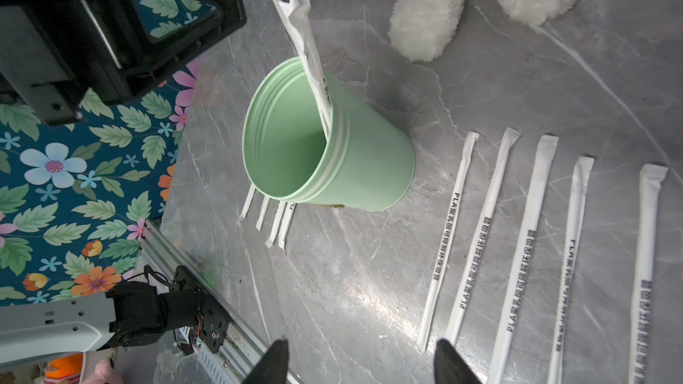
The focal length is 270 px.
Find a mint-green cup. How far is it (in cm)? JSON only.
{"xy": [354, 171], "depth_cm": 22.0}
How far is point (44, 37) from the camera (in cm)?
10.8
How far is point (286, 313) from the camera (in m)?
0.40
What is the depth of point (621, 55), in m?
0.22
